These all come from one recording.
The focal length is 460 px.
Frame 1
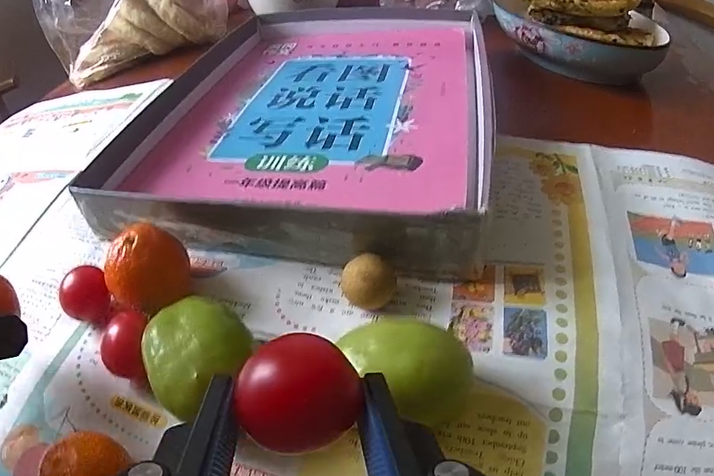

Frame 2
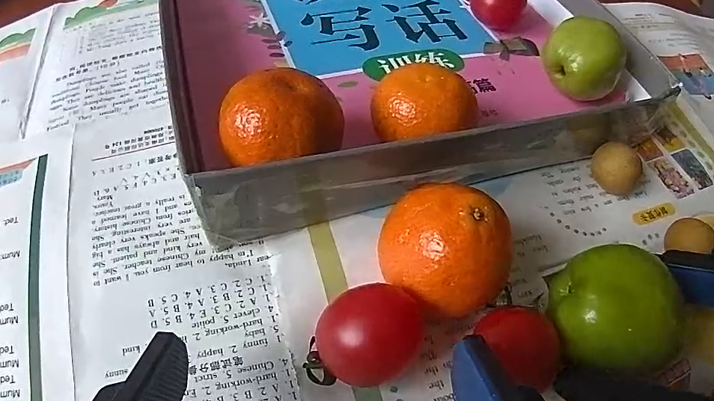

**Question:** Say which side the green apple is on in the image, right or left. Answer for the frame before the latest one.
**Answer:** left

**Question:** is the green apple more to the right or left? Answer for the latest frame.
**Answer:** right

